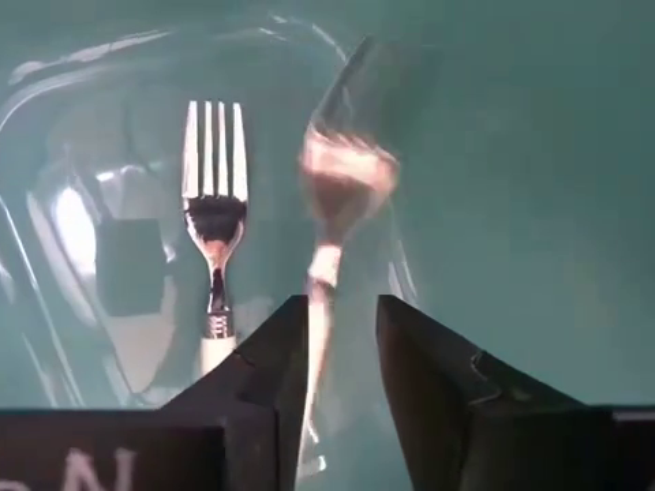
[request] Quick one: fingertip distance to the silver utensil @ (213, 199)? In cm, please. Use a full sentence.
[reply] The distance separating the silver utensil @ (213, 199) from the fingertips is 8.4 cm.
